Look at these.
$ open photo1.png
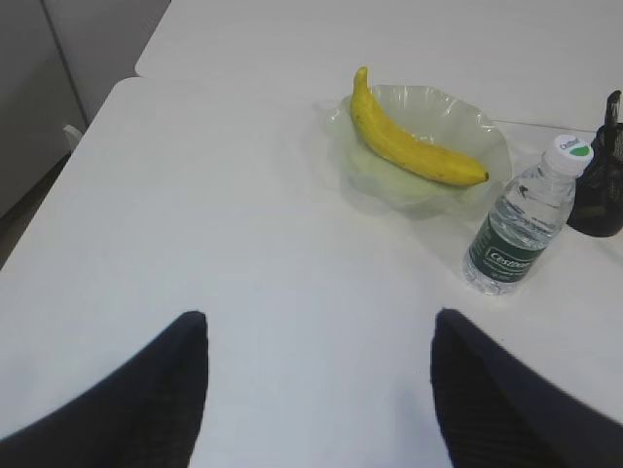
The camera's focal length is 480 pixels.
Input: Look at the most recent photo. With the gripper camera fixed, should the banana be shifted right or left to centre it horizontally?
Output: Left.
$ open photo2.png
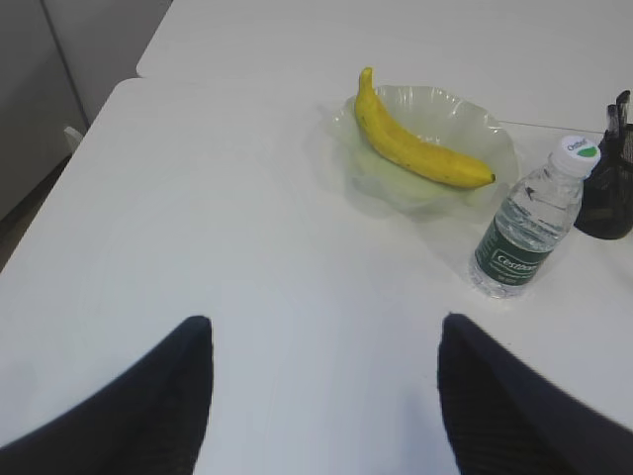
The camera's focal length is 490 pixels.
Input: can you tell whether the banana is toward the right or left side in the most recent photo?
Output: Right.
